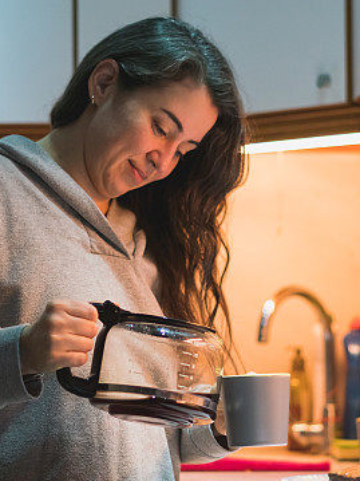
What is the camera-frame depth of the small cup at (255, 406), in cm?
153.2
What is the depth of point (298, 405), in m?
2.668
